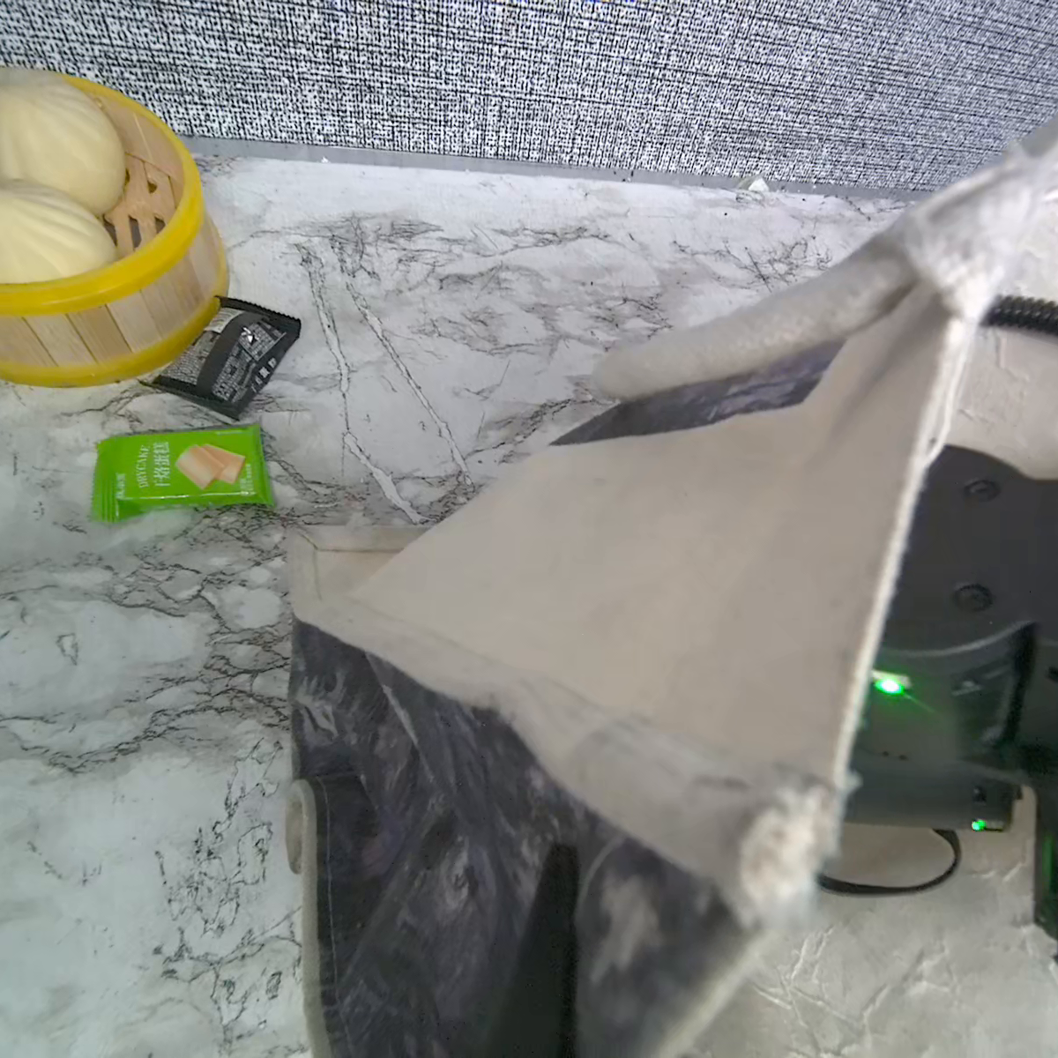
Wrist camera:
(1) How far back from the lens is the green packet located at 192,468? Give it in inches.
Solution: Approximately 12.5 in.
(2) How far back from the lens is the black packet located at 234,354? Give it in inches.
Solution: Approximately 13.5 in.
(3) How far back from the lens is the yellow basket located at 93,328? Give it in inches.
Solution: Approximately 12.2 in.
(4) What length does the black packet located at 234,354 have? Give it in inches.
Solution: Approximately 2.7 in.
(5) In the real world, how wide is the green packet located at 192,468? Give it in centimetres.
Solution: Approximately 4.1 cm.
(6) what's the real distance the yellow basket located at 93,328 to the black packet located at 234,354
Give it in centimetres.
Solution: Approximately 6.5 cm.
